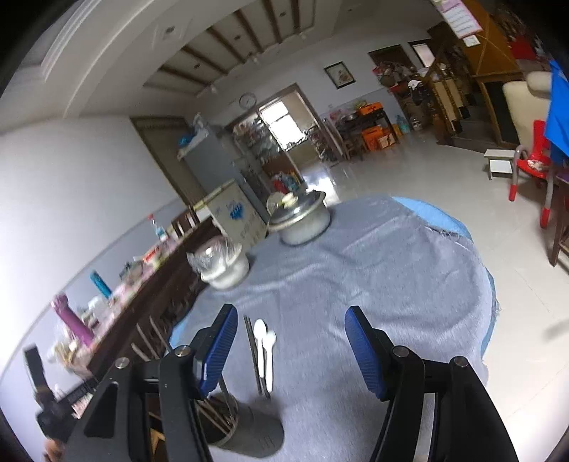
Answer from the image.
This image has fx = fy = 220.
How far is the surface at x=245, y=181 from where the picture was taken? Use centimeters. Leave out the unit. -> 296.9
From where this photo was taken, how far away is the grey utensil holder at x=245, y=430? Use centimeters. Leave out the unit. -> 17.8
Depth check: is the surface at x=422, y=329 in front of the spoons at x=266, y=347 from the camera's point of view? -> Yes.
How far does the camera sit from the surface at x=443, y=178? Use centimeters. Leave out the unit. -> 160.2
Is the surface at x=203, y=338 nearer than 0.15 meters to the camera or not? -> Yes.
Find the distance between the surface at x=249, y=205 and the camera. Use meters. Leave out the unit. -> 2.760
